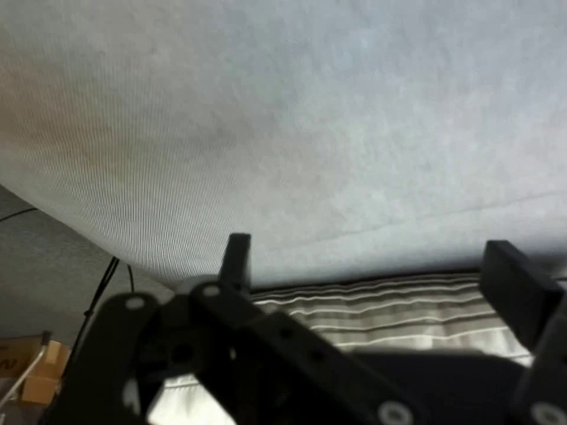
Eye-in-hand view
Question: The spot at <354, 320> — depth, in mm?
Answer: 326 mm

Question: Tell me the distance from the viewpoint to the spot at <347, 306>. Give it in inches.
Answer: 13 in

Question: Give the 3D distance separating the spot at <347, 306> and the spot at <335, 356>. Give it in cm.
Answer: 26 cm

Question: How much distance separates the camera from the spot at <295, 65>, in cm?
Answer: 17 cm

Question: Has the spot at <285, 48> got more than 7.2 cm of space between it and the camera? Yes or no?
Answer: Yes

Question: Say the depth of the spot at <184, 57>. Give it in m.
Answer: 0.17 m

